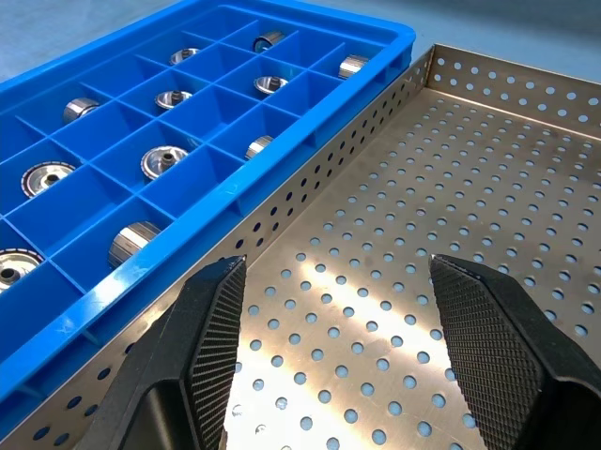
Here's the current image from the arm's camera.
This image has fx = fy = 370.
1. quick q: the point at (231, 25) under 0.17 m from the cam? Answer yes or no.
no
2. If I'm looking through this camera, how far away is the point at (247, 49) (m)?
That's 0.379 m.
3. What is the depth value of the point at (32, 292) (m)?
About 0.197 m.
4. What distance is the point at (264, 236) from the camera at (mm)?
245 mm from the camera.
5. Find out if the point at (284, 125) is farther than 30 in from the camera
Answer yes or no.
no
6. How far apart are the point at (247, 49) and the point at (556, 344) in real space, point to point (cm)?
Around 38.6 cm.
